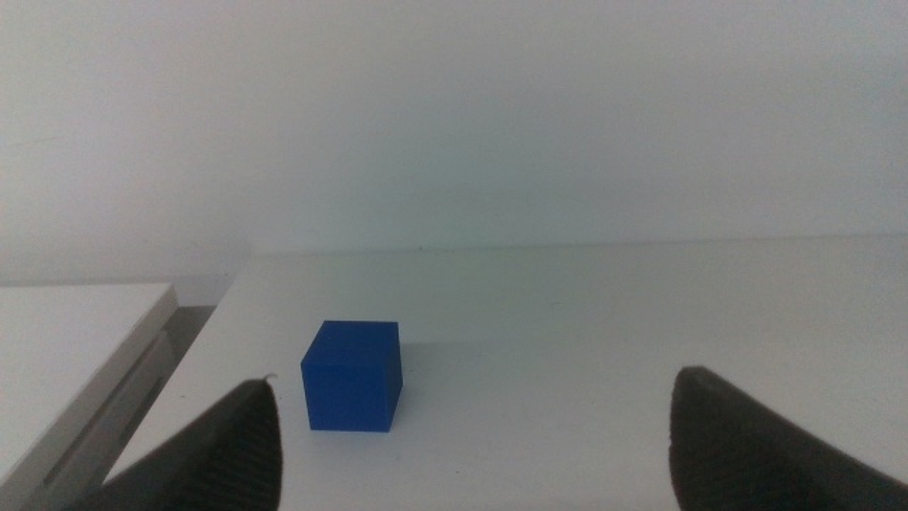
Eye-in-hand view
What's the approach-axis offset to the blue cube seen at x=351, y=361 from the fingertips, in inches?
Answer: ~9.2 in
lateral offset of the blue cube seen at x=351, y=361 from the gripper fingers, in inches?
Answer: left: 2.6 in
